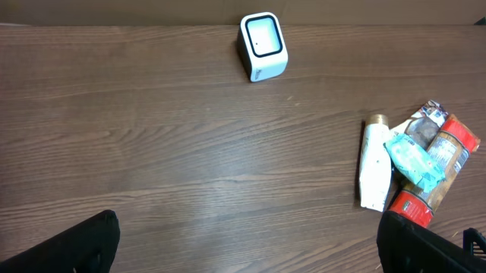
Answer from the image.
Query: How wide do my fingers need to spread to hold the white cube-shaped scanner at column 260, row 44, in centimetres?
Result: around 10.2 centimetres
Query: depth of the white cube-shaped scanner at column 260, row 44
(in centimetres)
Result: around 52.6 centimetres
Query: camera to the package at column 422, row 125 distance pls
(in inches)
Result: around 23.5 inches
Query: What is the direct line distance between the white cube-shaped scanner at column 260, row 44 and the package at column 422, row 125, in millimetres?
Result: around 441 millimetres
